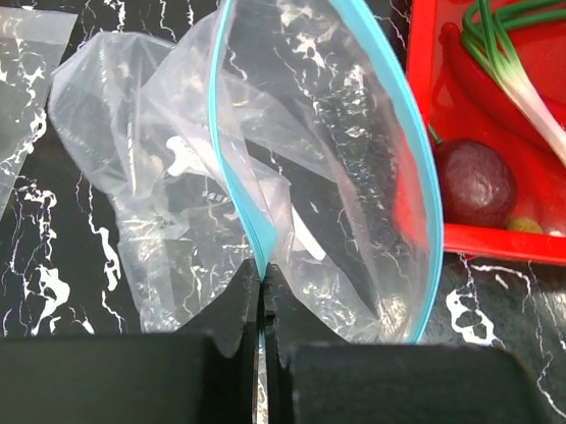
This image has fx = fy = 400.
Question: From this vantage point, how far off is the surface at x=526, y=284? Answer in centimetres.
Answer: roughly 27.6 centimetres

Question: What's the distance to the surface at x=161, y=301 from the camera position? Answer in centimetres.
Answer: roughly 30.2 centimetres

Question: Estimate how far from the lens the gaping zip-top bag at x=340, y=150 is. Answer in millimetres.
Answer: roughly 314 millimetres

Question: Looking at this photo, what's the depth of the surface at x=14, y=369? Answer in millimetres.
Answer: roughly 32 millimetres

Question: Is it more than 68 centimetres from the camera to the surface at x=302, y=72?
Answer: no

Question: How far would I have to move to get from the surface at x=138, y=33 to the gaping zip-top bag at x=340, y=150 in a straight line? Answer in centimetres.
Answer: roughly 21.3 centimetres

